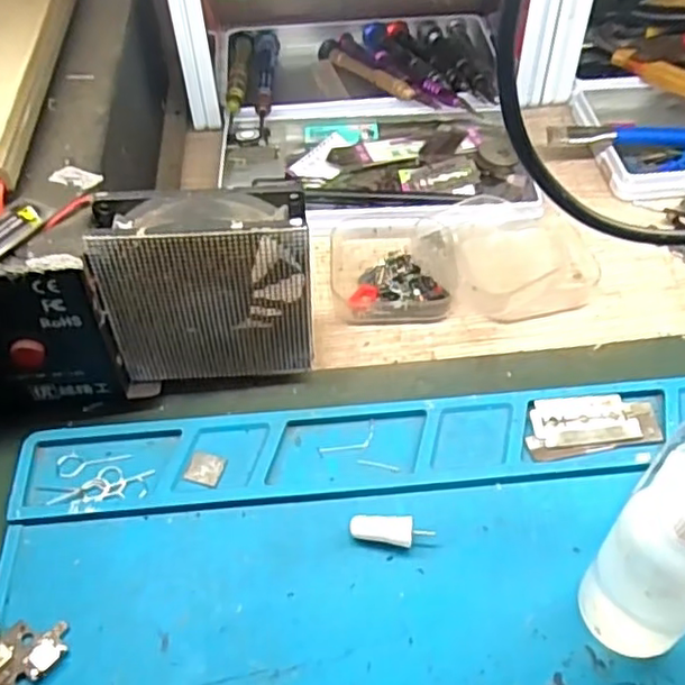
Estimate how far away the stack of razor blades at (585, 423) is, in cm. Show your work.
Endpoints: (525, 435), (659, 416)
Actual span ≈ 5.6 cm
Span in pixels = √((659 - 525)² + (435 - 416)²) = 135 px
Focal length ≈ 710 px
Depth = focal length · actual span / span in pixels = 710 · 5.6 / 135 = 29.5 cm
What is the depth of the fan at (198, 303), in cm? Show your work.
Endpoints: (87, 271), (310, 271)
Actual span ≈ 9.1 cm
Span in pixels = 310 - 87 = 223 px
Depth = focal length · actual span / span in pixels = 710 · 9.1 / 223 = 29.0 cm
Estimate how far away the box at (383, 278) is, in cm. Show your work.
Endpoints: (331, 292), (448, 293)
Actual span ≈ 5.8 cm
Span in pixels = √((448 - 331)² + (293 - 292)²) = 117 px
Depth = focal length · actual span / span in pixels = 710 · 5.8 / 117 = 35.2 cm
